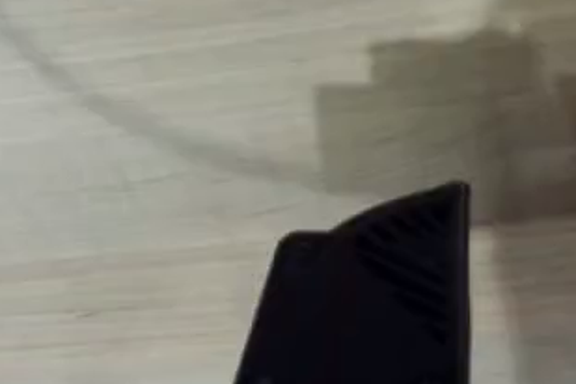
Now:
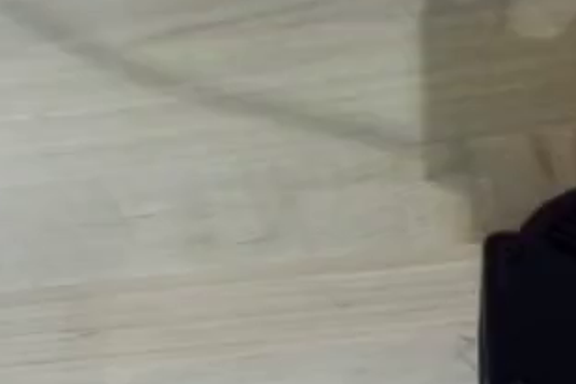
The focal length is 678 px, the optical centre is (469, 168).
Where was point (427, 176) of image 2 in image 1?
[454, 138]
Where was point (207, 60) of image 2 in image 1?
[222, 2]
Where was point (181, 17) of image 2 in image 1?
out of view
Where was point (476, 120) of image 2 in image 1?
[508, 76]
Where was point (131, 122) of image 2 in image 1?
[140, 72]
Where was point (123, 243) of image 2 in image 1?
[128, 211]
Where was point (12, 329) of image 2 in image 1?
[8, 307]
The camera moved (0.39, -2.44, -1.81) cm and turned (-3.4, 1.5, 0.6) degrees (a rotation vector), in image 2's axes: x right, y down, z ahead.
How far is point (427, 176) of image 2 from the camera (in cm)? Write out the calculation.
Same point in image 1: (454, 138)
Lens distortion: small
Corrected for the turn = (454, 138) rotated by (3.4, -1.5, -0.6) degrees = (436, 98)
Parallax in y = 98 - 176 = -78 px
Pixels from centre = 98 - 168 = -70 px
Depth = (focal length * move down - pixels from centre * move ahead) / parallax = (678 * (-2.44) - (-70) * (-1.81)) / (-78) = (-1654.32 - 126.7) / (-78) = -1781.02 / (-78) = 22.8 cm
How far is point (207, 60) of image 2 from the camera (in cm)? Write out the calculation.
Same point in image 1: (222, 2)
Lens distortion: small
Corrected for the turn = (222, 2) rotated by (3.4, -1.5, -0.6) degrees = (195, -40)
Parallax in y = -40 - 60 = -100 px
Pixels from centre = -40 - 168 = -208 px
Depth = (focal length * move down - pixels from centre * move ahead) / parallax = (678 * (-2.44) - (-208) * (-1.81)) / (-100) = (-1654.32 - 376.48) / (-100) = -2030.8 / (-100) = 20.3 cm
